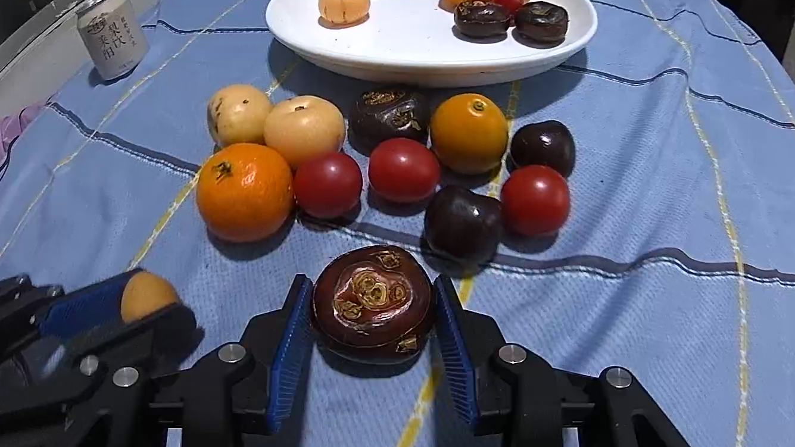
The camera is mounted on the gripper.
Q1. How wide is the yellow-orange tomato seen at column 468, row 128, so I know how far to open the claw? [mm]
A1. 35 mm

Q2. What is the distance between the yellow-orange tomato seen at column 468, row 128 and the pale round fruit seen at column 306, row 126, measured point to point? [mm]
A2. 72 mm

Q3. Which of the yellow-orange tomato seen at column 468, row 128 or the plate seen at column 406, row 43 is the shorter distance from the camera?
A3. The yellow-orange tomato

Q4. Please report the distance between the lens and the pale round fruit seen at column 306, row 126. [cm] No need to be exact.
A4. 16 cm

